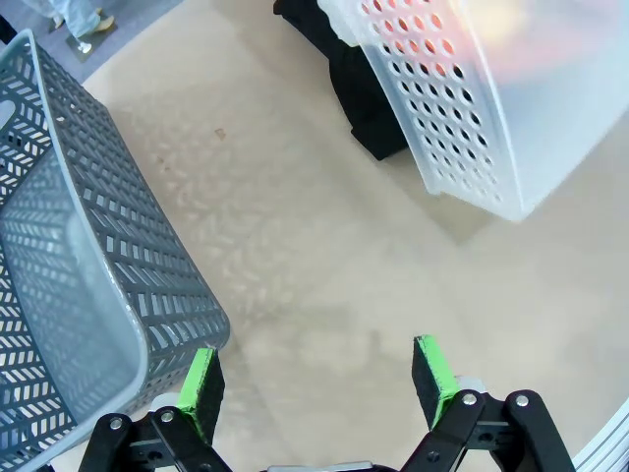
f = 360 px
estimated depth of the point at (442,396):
9.6cm
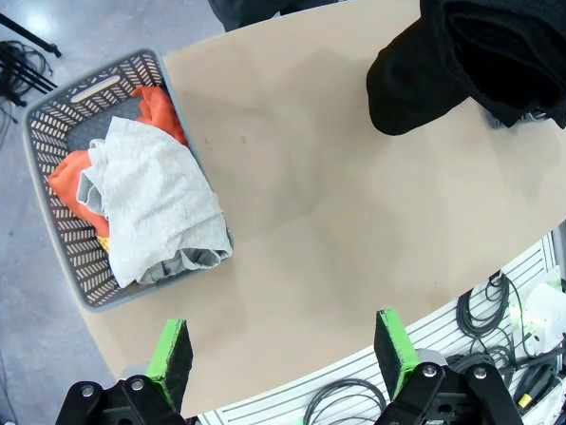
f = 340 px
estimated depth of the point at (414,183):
57.1cm
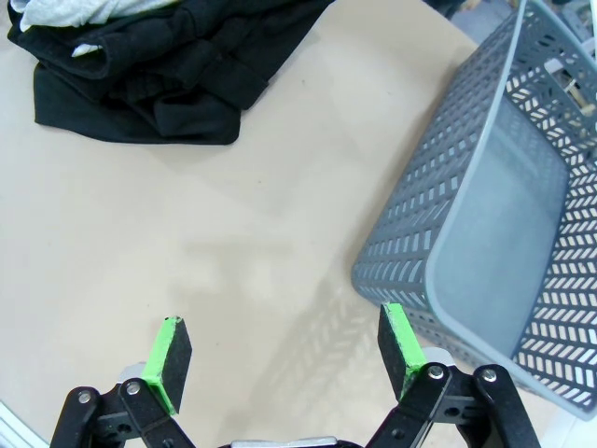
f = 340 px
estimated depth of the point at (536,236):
30.4cm
